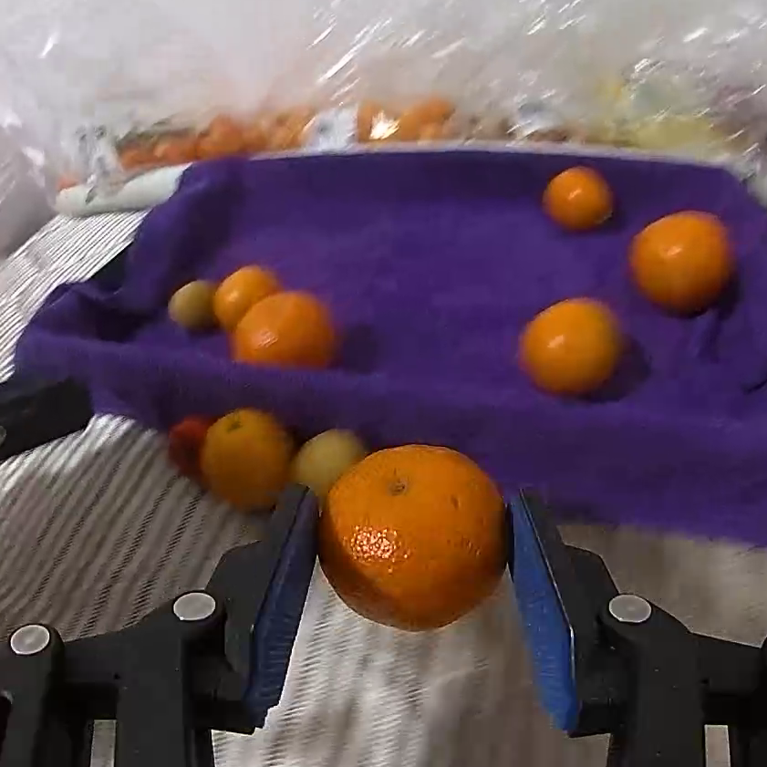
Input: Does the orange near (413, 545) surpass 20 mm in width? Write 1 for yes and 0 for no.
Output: 1
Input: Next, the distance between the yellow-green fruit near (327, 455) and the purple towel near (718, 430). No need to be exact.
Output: Straight-line distance, the yellow-green fruit near (327, 455) to the purple towel near (718, 430): 114 mm.
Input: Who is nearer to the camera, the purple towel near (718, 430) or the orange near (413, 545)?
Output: Out of the purple towel near (718, 430) and the orange near (413, 545), closest to the camera is the orange.
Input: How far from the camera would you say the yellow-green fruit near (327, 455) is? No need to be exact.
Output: From where the picture was taken, the yellow-green fruit near (327, 455) is about 170 mm away.
